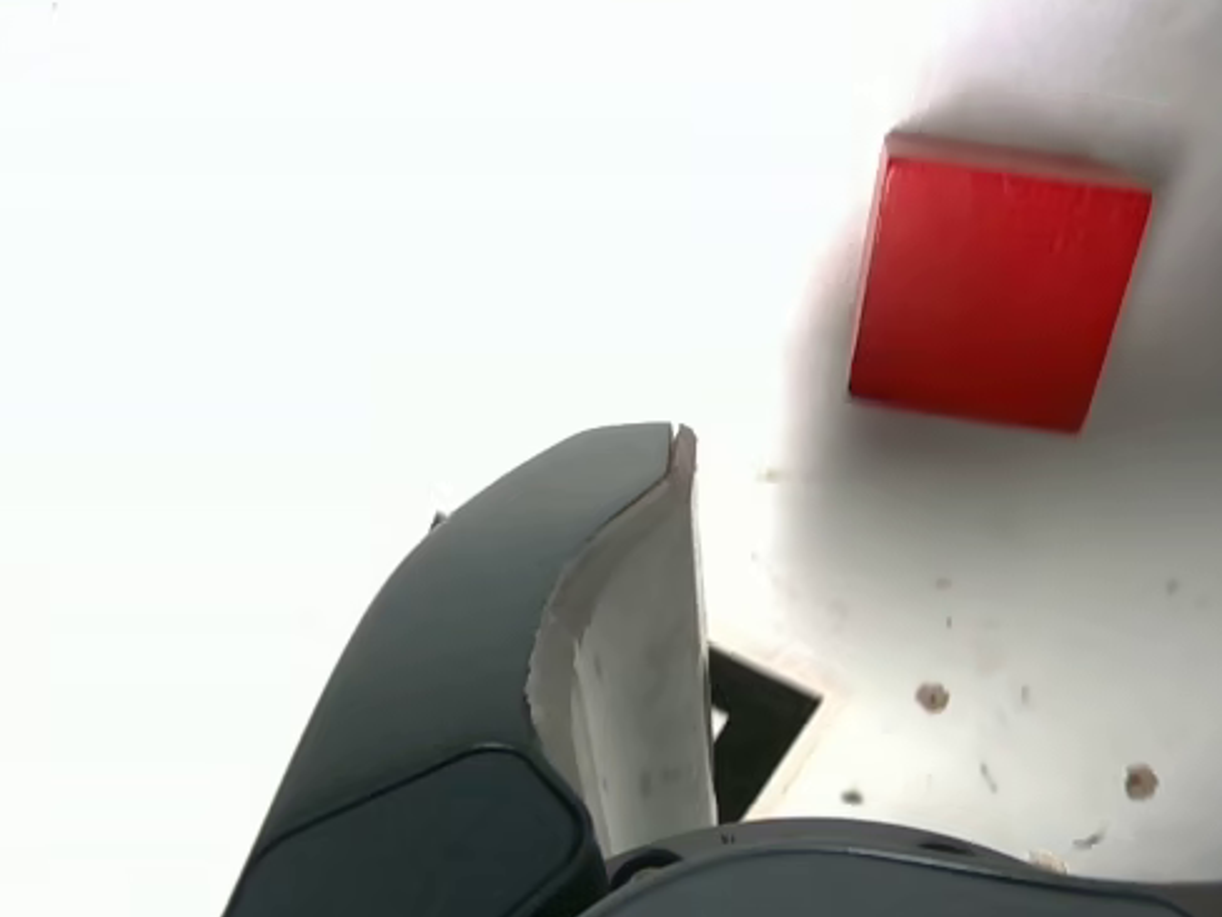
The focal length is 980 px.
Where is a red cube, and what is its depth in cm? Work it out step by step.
Position in the image: (1000, 286)
Endpoints: (862, 260), (1120, 305)
Apparent span = sqrt((1120 - 862)^2 + (305 - 260)^2) = 262 px
Physical span ≈ 4.2 cm
Distance from the camera = focal length * physical span / apparent span = 980 * 4.2 / 262 = 15.7 cm
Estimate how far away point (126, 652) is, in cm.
28.3
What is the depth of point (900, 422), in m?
0.209
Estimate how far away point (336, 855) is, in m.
0.070
